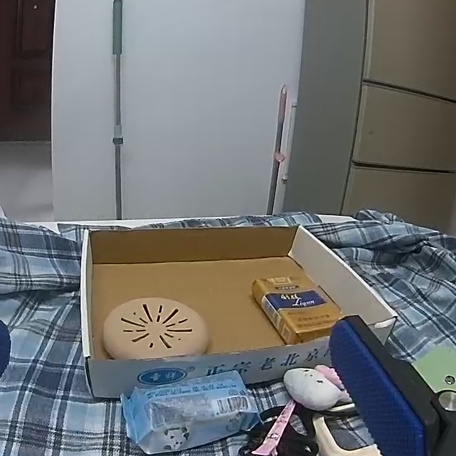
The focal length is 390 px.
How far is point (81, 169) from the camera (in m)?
1.451
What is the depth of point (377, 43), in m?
0.921
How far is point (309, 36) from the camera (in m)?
1.299
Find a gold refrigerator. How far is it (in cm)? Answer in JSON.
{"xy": [389, 61], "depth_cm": 94.3}
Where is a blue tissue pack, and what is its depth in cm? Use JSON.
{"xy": [194, 413], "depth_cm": 19.8}
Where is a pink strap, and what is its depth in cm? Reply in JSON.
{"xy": [266, 450], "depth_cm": 17.3}
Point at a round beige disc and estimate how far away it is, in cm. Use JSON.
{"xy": [141, 327], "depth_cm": 28.4}
